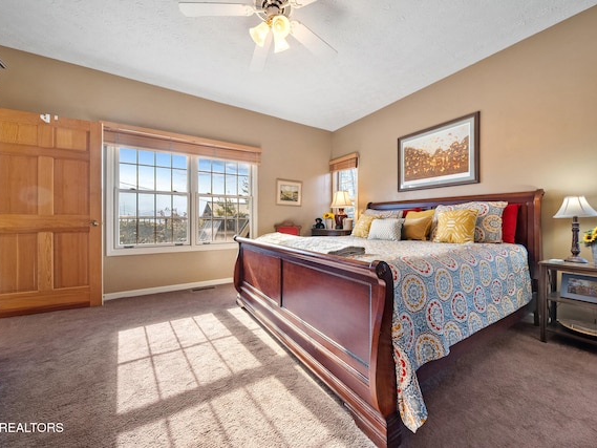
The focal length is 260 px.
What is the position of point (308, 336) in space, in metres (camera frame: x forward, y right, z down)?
(1.76, 0.08, 0.77)

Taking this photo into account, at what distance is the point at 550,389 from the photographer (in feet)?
5.03

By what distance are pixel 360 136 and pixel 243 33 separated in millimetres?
2602

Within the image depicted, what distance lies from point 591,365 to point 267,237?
107 inches

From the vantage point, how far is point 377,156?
4239mm

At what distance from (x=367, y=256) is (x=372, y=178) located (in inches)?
118

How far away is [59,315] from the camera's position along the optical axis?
9.24 feet

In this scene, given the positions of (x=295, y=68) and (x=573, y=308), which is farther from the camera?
(x=295, y=68)

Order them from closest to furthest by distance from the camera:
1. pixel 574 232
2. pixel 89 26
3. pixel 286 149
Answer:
1. pixel 574 232
2. pixel 89 26
3. pixel 286 149

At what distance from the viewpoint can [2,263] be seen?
2745 mm

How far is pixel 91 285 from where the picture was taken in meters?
3.10

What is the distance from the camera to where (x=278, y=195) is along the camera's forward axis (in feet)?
15.2

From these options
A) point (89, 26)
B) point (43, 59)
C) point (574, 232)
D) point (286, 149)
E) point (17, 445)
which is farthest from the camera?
point (286, 149)

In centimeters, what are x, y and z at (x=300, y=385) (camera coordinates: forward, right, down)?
(162, 2, 102)

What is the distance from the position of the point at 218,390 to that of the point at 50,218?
283 cm

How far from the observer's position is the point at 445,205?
3.16 m

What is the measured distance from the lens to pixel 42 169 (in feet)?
9.46

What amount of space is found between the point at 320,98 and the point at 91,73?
2.96 meters

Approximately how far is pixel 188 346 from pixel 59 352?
963 mm

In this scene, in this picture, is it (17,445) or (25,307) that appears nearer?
(17,445)

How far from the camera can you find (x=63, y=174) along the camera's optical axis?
9.80ft

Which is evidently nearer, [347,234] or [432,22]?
[432,22]

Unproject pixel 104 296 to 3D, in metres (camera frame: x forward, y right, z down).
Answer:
(3.31, -2.44, 0.91)
